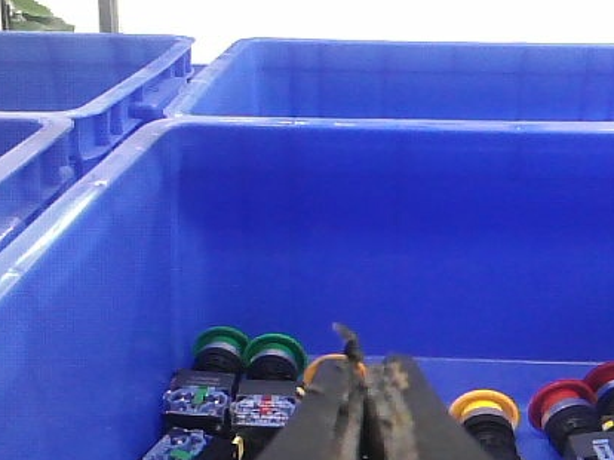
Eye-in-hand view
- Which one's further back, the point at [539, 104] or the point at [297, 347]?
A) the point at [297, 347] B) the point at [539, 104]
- B)
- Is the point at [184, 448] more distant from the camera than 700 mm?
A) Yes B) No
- B)
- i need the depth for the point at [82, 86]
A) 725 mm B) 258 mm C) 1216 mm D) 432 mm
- A)
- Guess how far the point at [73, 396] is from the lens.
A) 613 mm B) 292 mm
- B)
